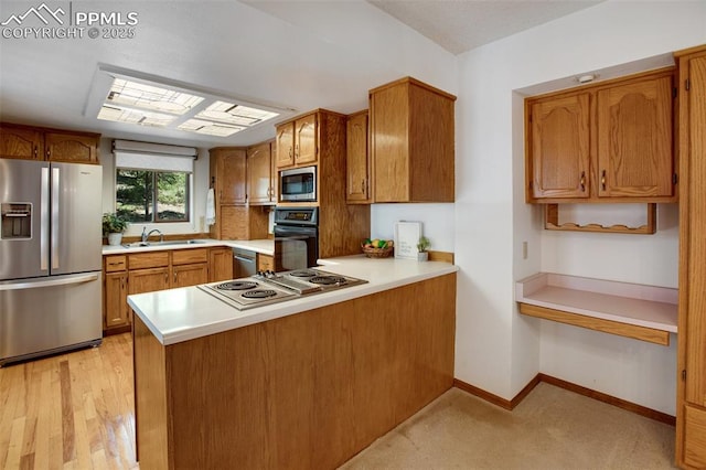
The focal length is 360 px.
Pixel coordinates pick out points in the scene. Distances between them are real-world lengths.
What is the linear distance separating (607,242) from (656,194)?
537 millimetres

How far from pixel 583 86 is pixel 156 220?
4868mm

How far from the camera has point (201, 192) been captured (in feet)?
16.6

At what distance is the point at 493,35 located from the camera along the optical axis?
2.36 meters

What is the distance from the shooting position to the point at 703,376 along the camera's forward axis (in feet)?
5.76

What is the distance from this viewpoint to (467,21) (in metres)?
2.16

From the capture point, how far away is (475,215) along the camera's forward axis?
2.60 meters

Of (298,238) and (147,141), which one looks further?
(147,141)

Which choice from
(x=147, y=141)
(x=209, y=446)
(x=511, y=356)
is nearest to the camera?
(x=209, y=446)

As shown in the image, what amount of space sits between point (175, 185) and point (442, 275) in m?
4.03

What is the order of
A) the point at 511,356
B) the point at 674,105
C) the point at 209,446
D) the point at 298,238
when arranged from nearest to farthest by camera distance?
1. the point at 209,446
2. the point at 674,105
3. the point at 511,356
4. the point at 298,238

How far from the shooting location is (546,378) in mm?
2805

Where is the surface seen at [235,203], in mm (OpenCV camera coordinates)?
(-1604, -429, 4879)

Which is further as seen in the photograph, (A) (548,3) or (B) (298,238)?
(B) (298,238)

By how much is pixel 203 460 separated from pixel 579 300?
233cm

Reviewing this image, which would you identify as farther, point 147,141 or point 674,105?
point 147,141

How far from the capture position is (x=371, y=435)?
2088 millimetres

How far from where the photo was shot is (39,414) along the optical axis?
2361 mm

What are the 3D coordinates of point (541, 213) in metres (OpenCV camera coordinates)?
(1.45, -0.17, 2.76)

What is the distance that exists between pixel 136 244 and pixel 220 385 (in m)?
3.80

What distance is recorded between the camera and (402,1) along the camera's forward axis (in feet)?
6.35

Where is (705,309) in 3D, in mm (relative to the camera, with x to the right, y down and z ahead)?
(1721, 364, 1745)

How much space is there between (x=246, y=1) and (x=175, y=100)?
159cm
